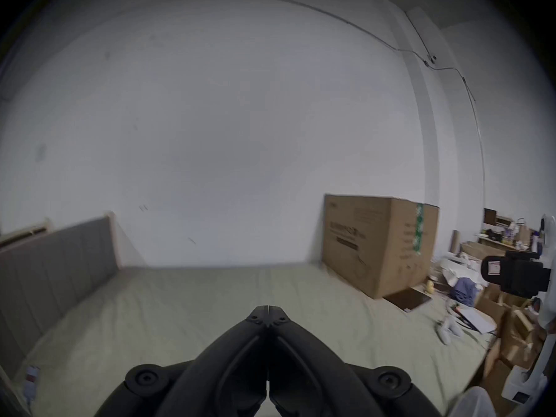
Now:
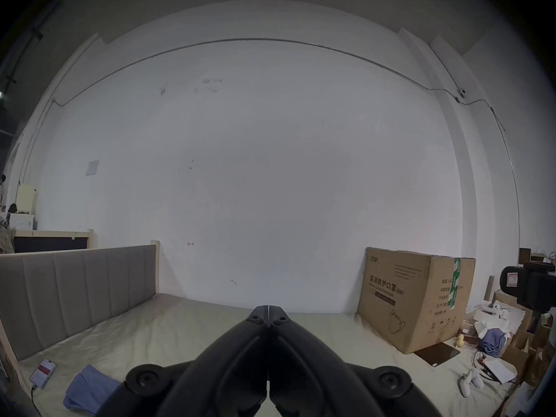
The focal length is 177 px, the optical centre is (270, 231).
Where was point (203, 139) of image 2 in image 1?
[149, 98]
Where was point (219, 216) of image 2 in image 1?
[170, 174]
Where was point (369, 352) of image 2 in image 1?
[337, 297]
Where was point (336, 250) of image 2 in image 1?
[294, 198]
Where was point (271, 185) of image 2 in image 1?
[221, 136]
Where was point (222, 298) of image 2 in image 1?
[183, 260]
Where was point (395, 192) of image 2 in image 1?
[353, 141]
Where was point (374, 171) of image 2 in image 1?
[331, 120]
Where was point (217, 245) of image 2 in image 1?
[170, 205]
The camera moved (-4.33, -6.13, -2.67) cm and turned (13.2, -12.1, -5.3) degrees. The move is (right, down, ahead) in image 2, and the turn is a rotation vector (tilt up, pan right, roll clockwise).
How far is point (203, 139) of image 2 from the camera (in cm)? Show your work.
In image 1: (149, 98)
Lens distortion: too large to triangulate
Estimated depth ≈ 115.9 cm
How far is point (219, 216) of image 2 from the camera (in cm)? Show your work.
In image 1: (170, 174)
Lens distortion: too large to triangulate
Estimated depth ≈ 115.0 cm
